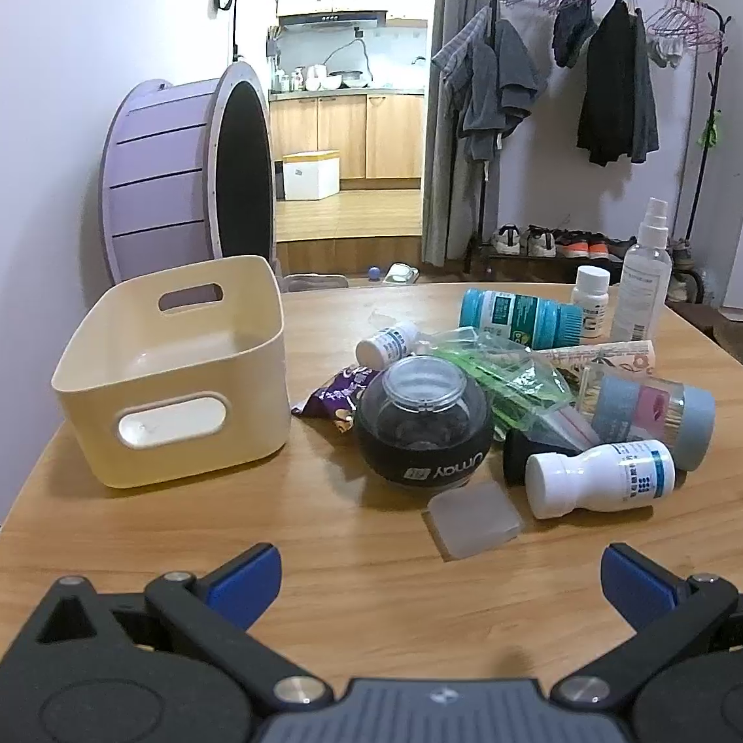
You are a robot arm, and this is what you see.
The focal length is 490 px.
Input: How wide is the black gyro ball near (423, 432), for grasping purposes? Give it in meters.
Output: Something like 0.067 meters.
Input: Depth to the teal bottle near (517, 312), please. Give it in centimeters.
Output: 35.1 centimeters or so.
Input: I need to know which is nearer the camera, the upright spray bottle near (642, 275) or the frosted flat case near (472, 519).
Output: Closer: the frosted flat case
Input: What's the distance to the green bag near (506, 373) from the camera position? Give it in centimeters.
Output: It's 28.6 centimeters away.
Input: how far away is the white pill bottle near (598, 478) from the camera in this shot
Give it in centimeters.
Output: About 22.4 centimeters.
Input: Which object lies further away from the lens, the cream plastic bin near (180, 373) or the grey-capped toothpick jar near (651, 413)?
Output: The farther one is the grey-capped toothpick jar.
